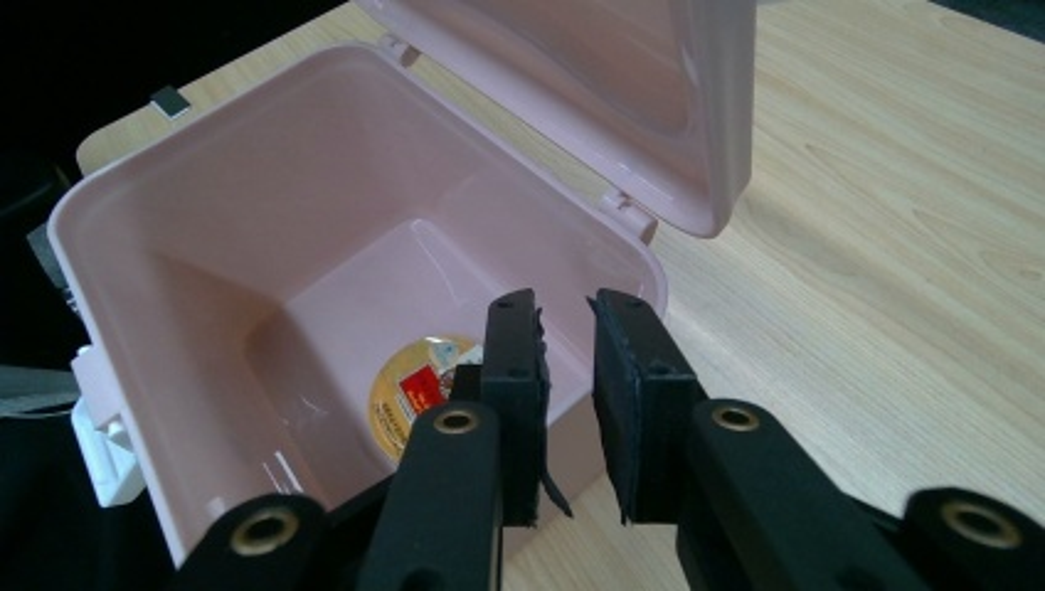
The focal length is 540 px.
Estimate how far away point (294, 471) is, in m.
0.271
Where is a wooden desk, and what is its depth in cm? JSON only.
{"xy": [888, 222], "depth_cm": 31.0}
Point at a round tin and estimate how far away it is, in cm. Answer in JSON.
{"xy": [412, 397], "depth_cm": 26.6}
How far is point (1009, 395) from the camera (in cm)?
25.2
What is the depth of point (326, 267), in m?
0.340
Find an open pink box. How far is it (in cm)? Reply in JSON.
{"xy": [186, 232], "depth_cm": 26.7}
